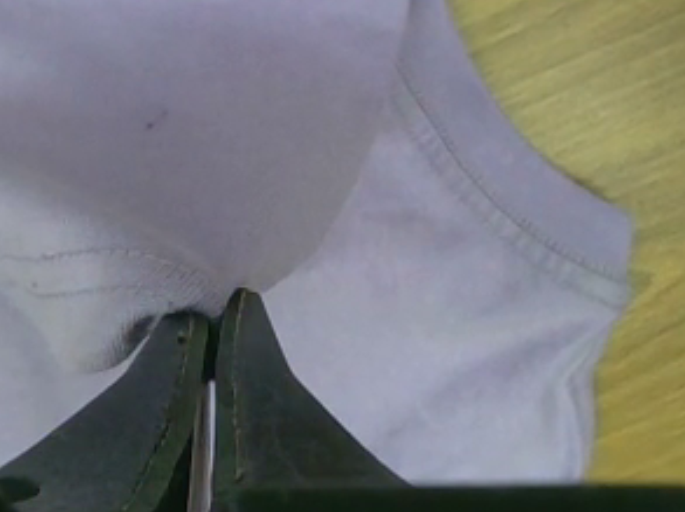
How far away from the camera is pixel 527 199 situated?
26.7 cm

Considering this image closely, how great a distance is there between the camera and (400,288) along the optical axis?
0.904ft

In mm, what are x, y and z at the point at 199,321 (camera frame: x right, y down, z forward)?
(-20, 9, 126)

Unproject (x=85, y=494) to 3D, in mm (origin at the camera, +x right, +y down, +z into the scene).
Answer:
(-20, 18, 71)

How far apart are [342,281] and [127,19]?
97 millimetres

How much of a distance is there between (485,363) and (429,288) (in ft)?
0.10

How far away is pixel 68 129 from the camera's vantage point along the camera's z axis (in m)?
0.24

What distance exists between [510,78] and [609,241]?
53 mm

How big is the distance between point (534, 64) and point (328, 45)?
0.192 feet

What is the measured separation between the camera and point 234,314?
130 millimetres

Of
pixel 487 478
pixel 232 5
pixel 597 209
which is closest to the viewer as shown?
pixel 232 5

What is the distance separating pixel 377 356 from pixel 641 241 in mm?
84

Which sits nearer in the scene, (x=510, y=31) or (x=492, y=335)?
(x=510, y=31)

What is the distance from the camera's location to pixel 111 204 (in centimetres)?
24.7

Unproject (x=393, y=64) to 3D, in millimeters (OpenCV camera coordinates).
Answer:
(14, -51, 247)

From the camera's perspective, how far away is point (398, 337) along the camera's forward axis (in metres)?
0.28

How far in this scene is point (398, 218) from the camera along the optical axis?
26.9 centimetres

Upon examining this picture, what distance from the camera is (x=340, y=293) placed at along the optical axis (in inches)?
10.80

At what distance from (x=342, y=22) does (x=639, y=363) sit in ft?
0.45

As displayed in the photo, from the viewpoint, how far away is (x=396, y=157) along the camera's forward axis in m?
0.26

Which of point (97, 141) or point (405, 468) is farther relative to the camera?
point (405, 468)

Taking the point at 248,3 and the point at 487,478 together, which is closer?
the point at 248,3

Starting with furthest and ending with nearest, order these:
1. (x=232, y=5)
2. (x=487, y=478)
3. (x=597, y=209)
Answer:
(x=487, y=478)
(x=597, y=209)
(x=232, y=5)
